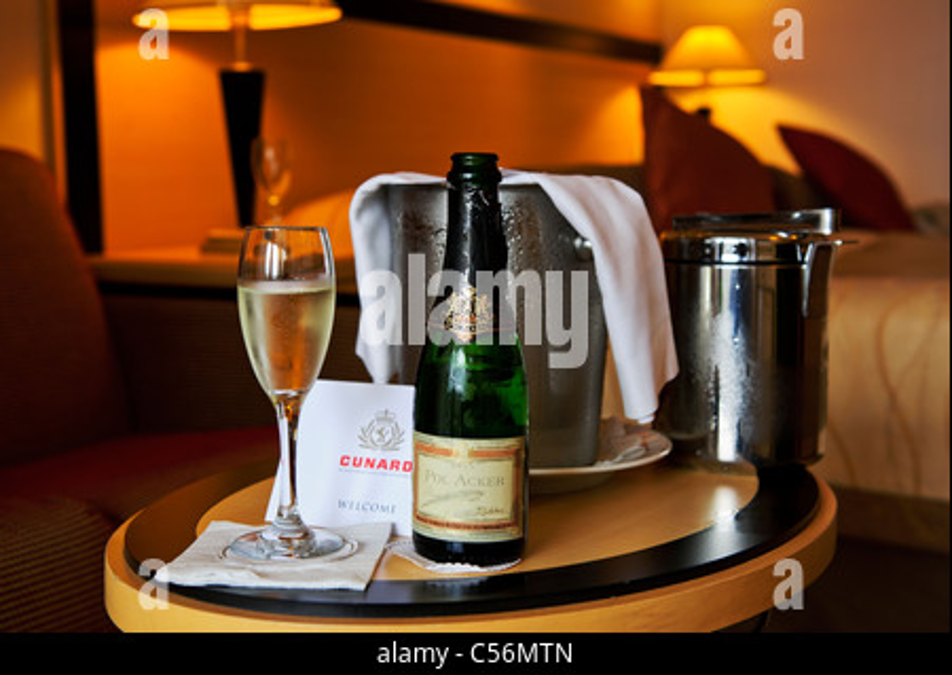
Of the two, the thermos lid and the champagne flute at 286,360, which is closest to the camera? champagne flute
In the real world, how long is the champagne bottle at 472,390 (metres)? 0.29
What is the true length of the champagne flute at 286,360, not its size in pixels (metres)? 0.23
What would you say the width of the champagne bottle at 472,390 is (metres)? 0.07
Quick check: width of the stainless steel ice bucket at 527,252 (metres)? 0.18
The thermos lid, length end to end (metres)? 0.15
